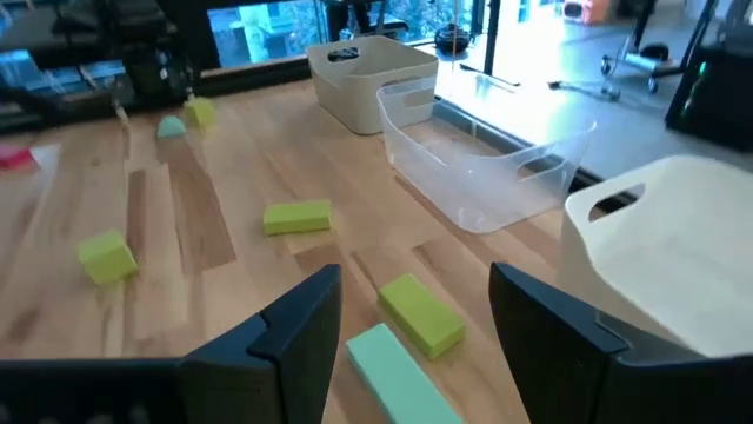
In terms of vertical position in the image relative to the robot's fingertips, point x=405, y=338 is further down.
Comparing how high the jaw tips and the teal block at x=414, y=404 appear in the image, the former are higher.
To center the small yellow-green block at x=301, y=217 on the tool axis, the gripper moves 3.4 inches to the left and 2.8 inches down.
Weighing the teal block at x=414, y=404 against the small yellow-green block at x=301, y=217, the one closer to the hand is the teal block.
